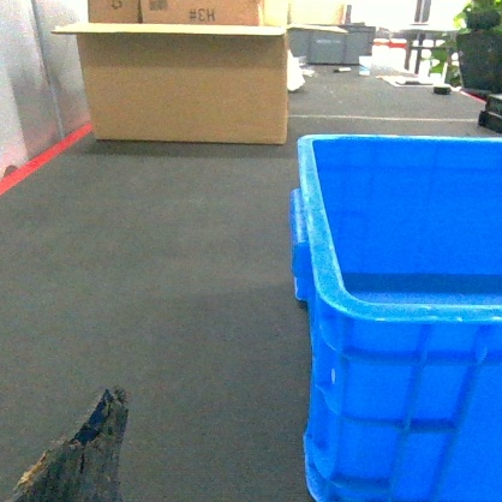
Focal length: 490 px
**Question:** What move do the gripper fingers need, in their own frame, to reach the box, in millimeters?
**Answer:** Head 67 mm to the right, 125 mm down and 122 mm forward.

